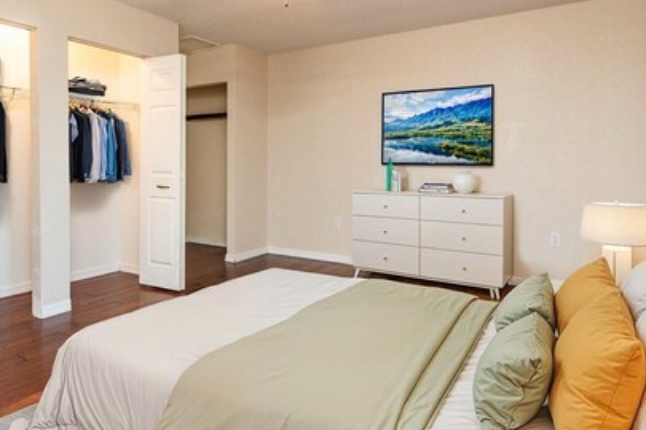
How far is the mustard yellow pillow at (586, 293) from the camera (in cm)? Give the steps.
Edges: (555, 315), (614, 277)
Physical span: about 25.8 cm
Apparent span = sqrt((614 - 555)^2 + (315 - 277)^2) = 70 px
Focal length: about 460 px
Distance from the camera = focal length * physical span / apparent span = 460 * 25.8 / 70 = 169.5 cm
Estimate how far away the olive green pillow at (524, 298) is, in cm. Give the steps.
Edges: (493, 315), (555, 315)
Physical span: about 23.6 cm
Apparent span = 555 - 493 = 62 px
Distance from the camera = focal length * physical span / apparent span = 460 * 23.6 / 62 = 175.1 cm
